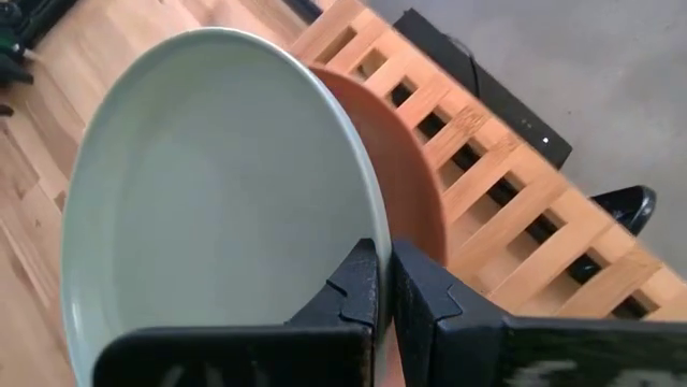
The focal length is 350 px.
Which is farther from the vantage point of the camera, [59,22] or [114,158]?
[59,22]

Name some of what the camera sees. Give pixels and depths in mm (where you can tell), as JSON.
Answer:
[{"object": "salmon plate", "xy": [406, 176]}, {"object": "mint plate", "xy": [215, 194], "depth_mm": 156}]

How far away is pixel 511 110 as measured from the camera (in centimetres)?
69.0

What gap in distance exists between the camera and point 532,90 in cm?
114.5

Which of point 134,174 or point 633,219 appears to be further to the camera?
point 633,219

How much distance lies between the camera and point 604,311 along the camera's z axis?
0.551ft

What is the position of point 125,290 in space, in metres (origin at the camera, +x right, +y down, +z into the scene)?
(-0.116, 0.050, 0.178)

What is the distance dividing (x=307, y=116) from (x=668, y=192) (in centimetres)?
130.7

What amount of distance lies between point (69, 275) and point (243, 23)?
37.2 cm

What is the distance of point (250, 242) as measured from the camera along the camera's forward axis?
15.0 centimetres

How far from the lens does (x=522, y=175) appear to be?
184mm

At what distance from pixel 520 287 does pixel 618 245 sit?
0.051 metres

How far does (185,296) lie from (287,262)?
0.064 m

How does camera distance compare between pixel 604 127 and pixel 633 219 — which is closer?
pixel 633 219

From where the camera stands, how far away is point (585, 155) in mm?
1079

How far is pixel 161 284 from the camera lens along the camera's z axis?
0.564 feet

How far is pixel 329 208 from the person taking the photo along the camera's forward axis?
4.89 inches

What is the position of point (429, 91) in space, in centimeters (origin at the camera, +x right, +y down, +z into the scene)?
(4.6, -5.9, 20.2)
